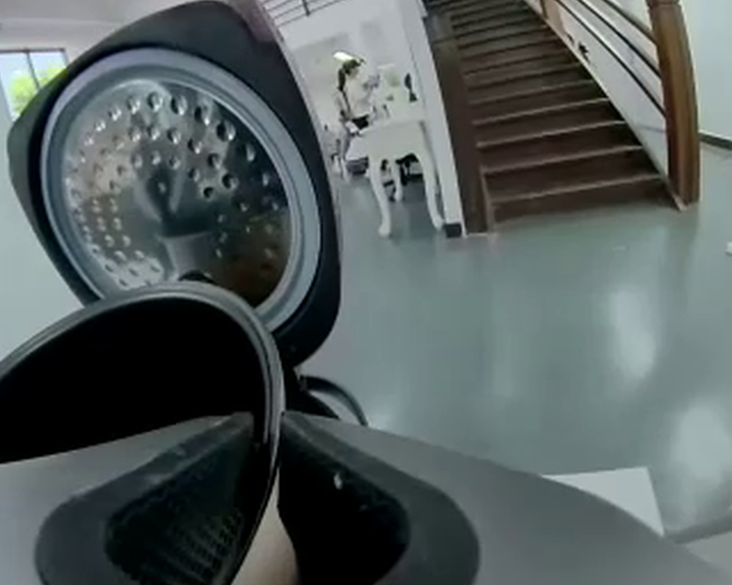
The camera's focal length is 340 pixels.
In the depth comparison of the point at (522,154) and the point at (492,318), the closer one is the point at (492,318).
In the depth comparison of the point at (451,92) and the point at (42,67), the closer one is the point at (451,92).
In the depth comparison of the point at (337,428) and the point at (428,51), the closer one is the point at (337,428).
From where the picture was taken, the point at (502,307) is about 1.60 m away.
